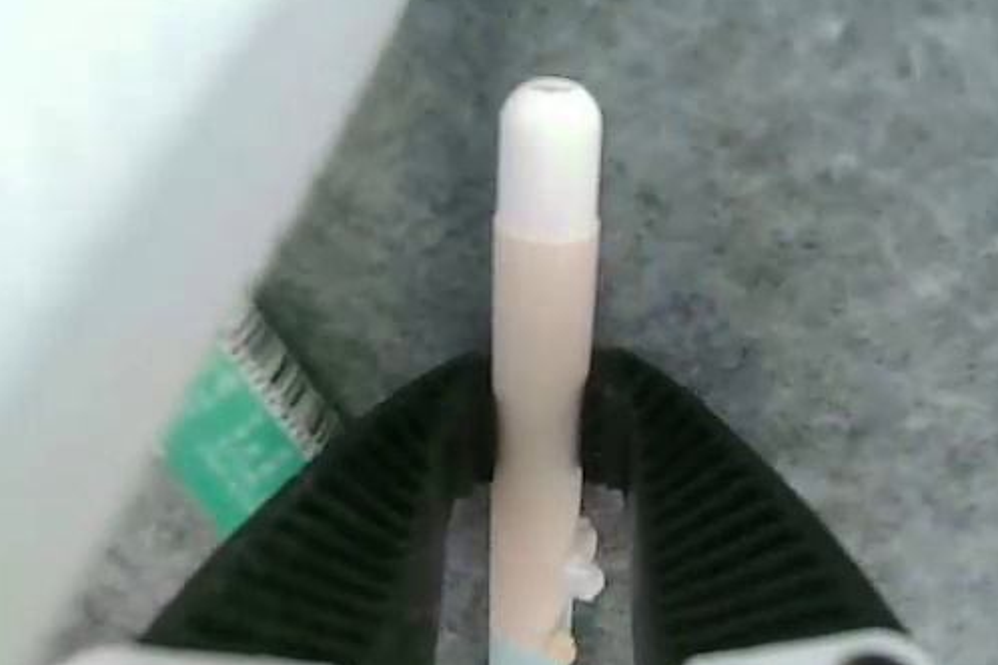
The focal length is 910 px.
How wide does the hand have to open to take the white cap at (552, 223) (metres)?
I'd say 0.011 m.
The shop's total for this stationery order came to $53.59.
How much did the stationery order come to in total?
The stationery order came to $53.59.
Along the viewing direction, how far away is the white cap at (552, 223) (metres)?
The depth is 0.101 m.
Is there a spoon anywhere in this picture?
No, there is no spoon in view.
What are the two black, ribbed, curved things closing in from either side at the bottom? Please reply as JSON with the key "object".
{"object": "gripper fingers"}
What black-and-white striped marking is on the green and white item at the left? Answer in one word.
Barcode
